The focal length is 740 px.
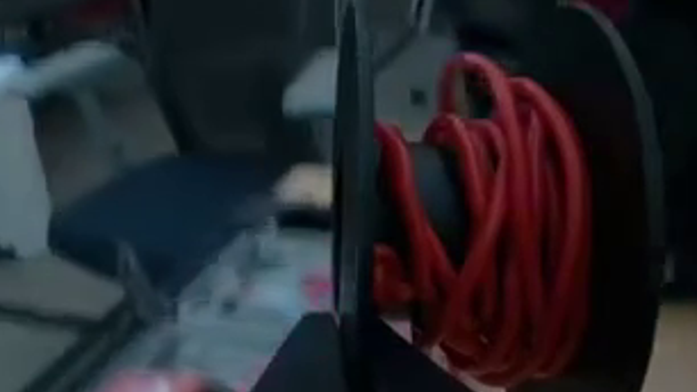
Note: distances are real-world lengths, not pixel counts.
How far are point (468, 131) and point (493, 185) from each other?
0.42 inches

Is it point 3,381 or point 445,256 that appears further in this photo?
point 3,381

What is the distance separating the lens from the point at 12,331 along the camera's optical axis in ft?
6.472

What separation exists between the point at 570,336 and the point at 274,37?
1.395m

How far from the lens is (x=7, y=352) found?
187.9 centimetres

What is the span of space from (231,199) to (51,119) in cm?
245.9

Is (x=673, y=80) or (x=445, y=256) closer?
(x=445, y=256)

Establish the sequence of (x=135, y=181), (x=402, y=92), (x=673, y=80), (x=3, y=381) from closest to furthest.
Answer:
1. (x=673, y=80)
2. (x=135, y=181)
3. (x=3, y=381)
4. (x=402, y=92)

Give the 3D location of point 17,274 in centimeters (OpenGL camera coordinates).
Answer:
(-106.8, -25.3, -228.2)

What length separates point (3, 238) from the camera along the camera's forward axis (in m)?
2.360

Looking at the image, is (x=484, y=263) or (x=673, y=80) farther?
(x=673, y=80)

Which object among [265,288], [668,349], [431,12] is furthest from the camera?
[431,12]

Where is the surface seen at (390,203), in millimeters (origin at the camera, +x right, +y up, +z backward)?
(7, -1, -122)

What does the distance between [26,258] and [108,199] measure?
3.787 ft

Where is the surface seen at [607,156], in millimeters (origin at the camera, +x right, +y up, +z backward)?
(39, 6, -116)

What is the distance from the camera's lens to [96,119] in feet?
5.125

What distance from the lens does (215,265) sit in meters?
0.569

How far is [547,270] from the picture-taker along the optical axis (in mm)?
117

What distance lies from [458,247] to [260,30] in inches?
55.24

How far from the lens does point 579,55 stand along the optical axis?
0.409 feet

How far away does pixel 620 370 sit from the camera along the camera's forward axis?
0.361 feet

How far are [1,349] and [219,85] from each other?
986 mm

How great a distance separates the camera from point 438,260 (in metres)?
0.116
